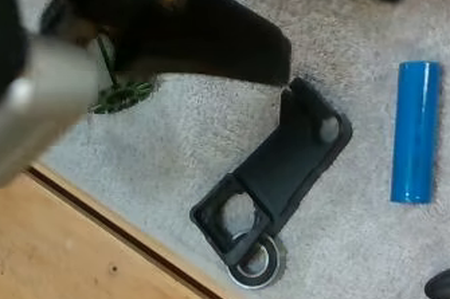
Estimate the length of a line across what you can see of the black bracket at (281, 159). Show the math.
Physical size ≈ 9.1 cm
Edge pixels: (214, 248), (325, 104)
Size in the image = √((325 − 214)² + (248 − 104)²) = 182 px
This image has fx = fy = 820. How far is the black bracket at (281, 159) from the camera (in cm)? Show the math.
Distance = focal length × physical size ÷ size in the image = 820 × 9.1 ÷ 182 = 41.0 cm
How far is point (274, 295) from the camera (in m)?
0.422
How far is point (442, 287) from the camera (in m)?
0.368
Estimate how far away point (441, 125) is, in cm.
38.3
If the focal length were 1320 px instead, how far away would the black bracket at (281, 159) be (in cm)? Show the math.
Distance = focal length × physical size ÷ size in the image = 1320 × 9.1 ÷ 182 = 66.0 cm
